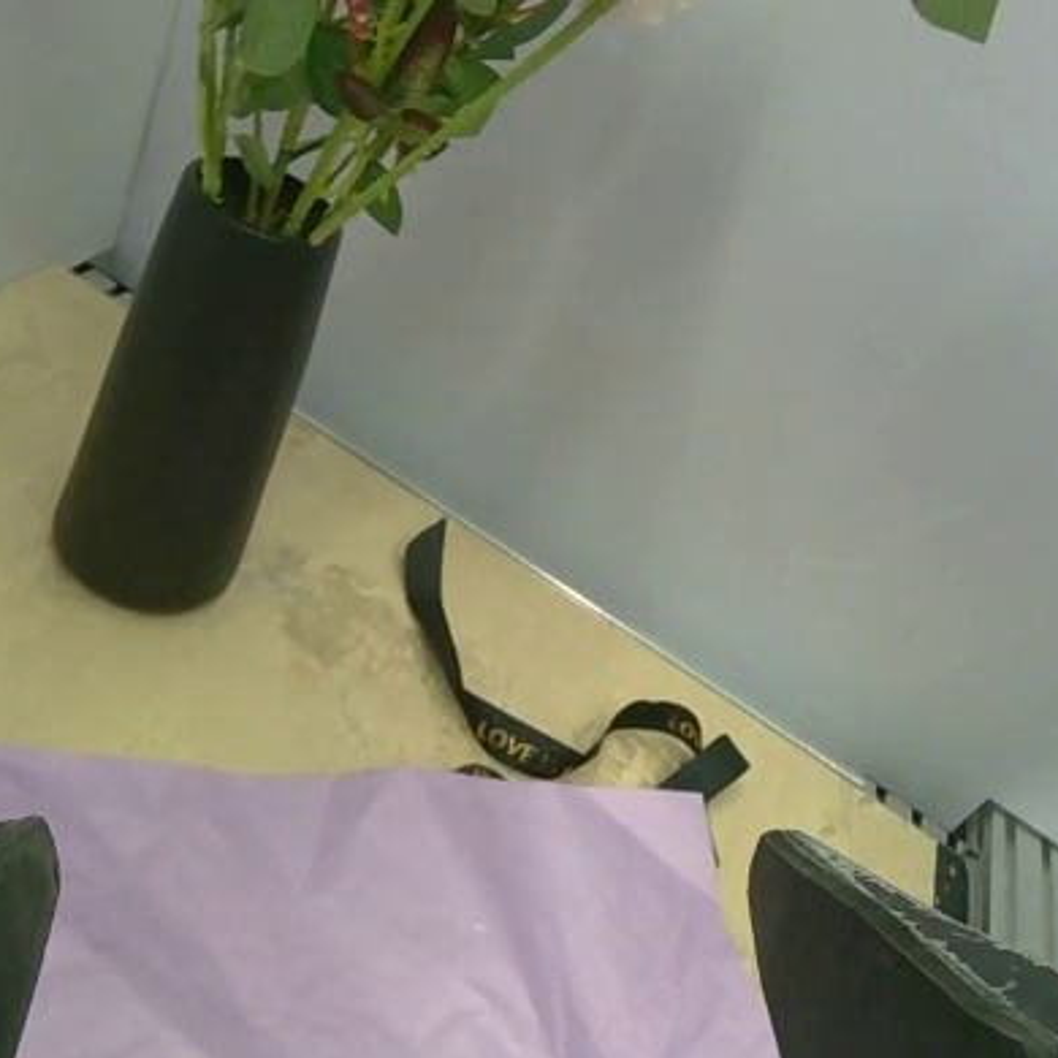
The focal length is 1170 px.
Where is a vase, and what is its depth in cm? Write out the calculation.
Position in the image: (207, 367)
Edges: (113, 359), (286, 422)
Span in pixels = sqrt((286 - 113)^2 + (422 - 359)^2) = 184 px
True span: about 8.2 cm
Depth = focal length * true span / span in pixels = 1170 * 8.2 / 184 = 52.1 cm
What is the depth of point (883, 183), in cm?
63.3
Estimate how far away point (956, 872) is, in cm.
77.2
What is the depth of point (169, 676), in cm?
58.4
